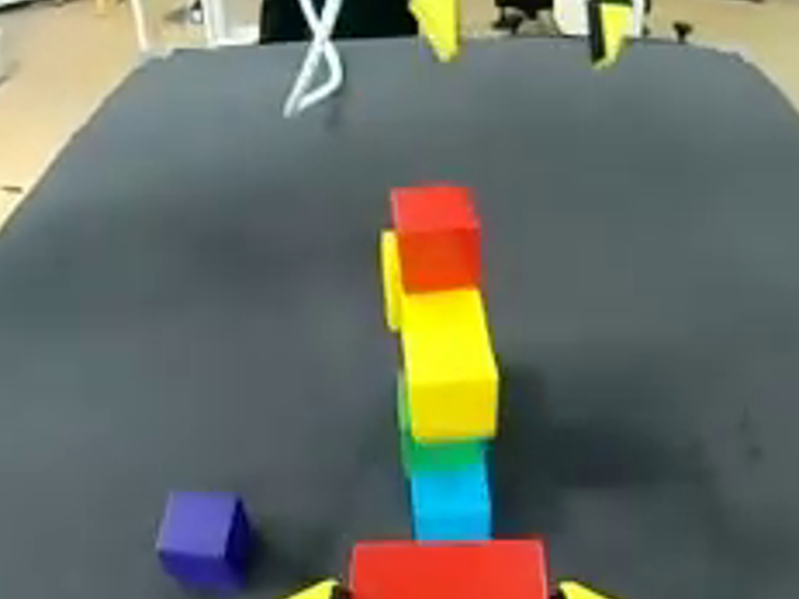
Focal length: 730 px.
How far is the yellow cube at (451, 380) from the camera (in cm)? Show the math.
Physical size ≈ 5.6 cm
Edges: (441, 292), (458, 440)
Size in pixels = √((458 - 441)² + (440 - 292)²) = 149 px
Distance from the camera = focal length · physical size / size in pixels = 730 · 5.6 / 149 = 27.4 cm
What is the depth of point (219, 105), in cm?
62.2
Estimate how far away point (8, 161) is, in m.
2.192
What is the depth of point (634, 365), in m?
0.379
